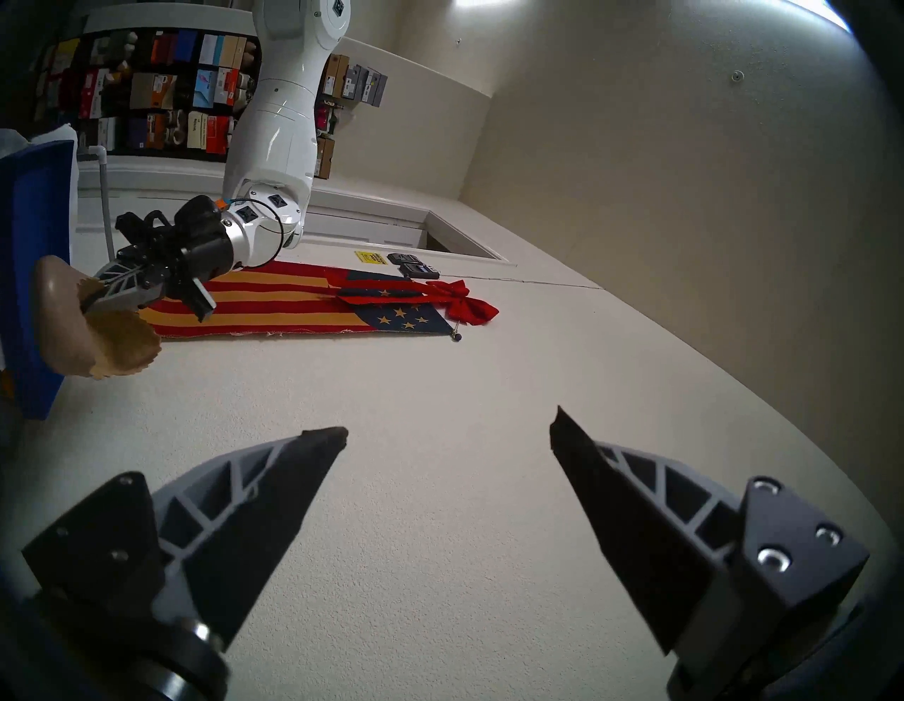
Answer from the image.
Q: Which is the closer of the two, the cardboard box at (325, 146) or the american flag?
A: the american flag
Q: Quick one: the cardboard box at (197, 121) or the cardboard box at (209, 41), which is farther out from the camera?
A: I'd go with the cardboard box at (197, 121).
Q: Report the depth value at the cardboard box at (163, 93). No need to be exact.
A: 1435 millimetres, roughly.
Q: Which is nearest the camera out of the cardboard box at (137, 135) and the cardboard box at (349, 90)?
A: That's the cardboard box at (137, 135).
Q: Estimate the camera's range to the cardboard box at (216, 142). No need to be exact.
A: Maybe 1714 millimetres.
